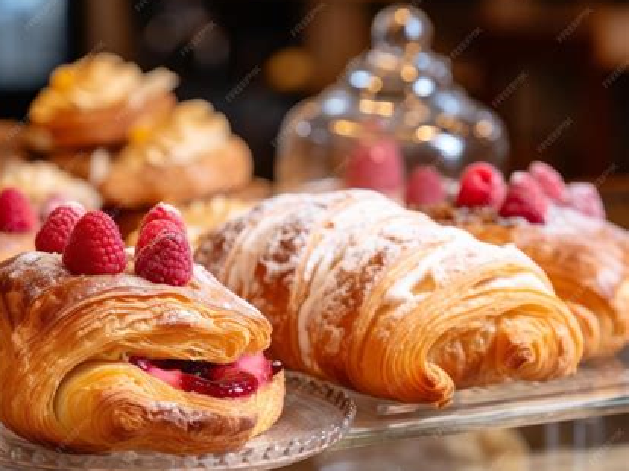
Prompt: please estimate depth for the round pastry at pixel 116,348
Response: 31 in

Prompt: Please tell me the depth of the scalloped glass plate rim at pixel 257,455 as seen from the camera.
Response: 31 in

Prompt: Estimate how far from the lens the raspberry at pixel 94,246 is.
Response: 32 in

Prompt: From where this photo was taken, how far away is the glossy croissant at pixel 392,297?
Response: 35 in

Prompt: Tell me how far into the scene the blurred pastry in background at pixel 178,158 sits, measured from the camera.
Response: 53 in

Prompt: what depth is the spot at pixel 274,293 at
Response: 37 in

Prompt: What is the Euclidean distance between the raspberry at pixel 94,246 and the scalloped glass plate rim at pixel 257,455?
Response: 4 in

